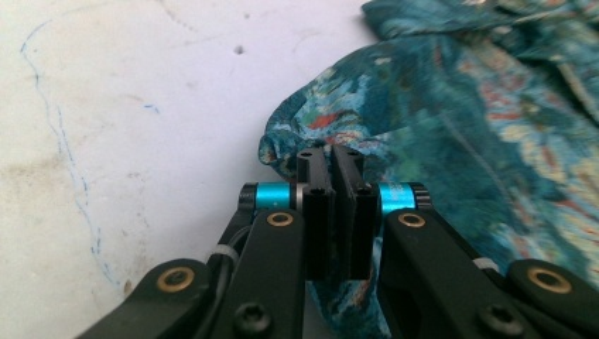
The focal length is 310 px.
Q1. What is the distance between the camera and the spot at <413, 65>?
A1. Approx. 16.4 centimetres.

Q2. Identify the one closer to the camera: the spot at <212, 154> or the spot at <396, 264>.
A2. The spot at <396, 264>.

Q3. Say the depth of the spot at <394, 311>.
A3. Approx. 7.2 centimetres.

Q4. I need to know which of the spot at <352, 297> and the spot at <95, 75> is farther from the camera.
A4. The spot at <95, 75>.

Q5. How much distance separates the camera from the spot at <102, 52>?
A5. Approx. 15.1 centimetres.

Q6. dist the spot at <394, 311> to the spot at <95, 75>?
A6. Approx. 15.8 centimetres.

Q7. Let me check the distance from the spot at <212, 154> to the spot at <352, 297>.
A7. Approx. 8.0 centimetres.

